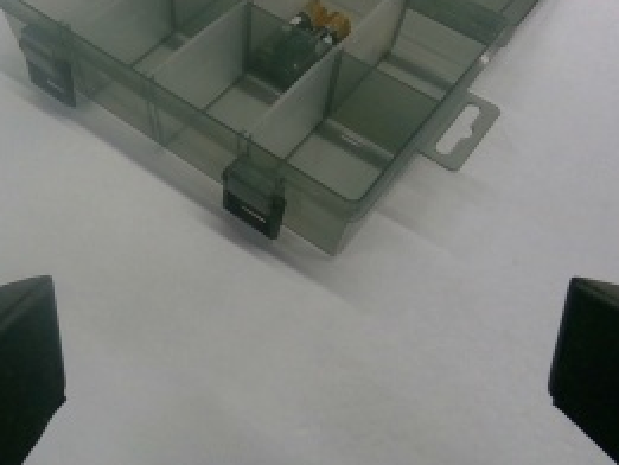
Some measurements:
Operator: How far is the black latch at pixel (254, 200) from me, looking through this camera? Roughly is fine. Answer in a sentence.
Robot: The camera is separated from the black latch at pixel (254, 200) by 19cm.
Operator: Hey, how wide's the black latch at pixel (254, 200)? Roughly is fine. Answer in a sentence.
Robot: Side to side, the width of the black latch at pixel (254, 200) is about 3cm.
